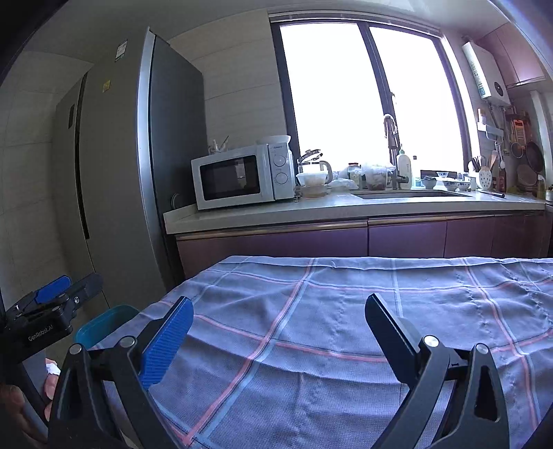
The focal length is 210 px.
Question: Depth difference? the spot at pixel (186, 163) vs. the spot at pixel (278, 419).
Answer: 32.4 in

Question: Tell me the distance from the viewpoint to the spot at pixel (289, 129).
Answer: 47.1 in

Question: At what distance from the camera does the spot at pixel (268, 421) appear?
Answer: 5.3 in

Question: Please report the distance between the lens and the spot at pixel (258, 66).
Answer: 40.6 in

Question: Camera-to-spot at pixel (333, 113) range?
Answer: 46.3 in

